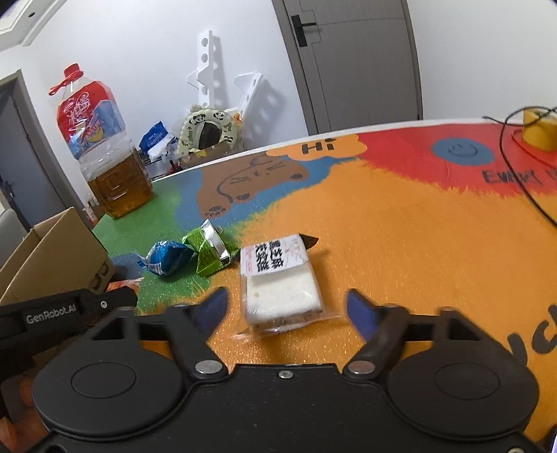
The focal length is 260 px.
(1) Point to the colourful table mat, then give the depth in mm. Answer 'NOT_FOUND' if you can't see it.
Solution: (x=400, y=223), 216 millimetres
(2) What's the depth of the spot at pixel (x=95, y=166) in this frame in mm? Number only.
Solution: 336
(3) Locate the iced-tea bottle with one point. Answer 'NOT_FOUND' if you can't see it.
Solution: (x=111, y=167)
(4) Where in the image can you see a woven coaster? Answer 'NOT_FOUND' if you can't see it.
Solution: NOT_FOUND
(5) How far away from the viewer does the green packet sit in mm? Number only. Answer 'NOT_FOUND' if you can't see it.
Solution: 223
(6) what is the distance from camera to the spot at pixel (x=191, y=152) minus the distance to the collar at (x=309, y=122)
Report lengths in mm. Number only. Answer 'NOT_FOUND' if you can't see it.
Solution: NOT_FOUND
